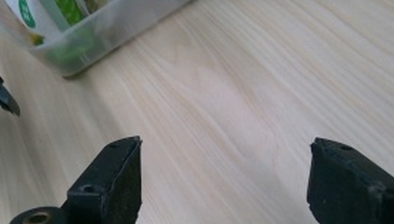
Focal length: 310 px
In this image, point (64, 79) is behind point (211, 123) by roughly 66 mm.
Point (113, 82) lies at roughly 291 mm from the camera.
From the viewpoint of this photo, the bin located at (129, 13) is 283 mm away.
The image puts point (353, 39) at a depth of 254 mm.
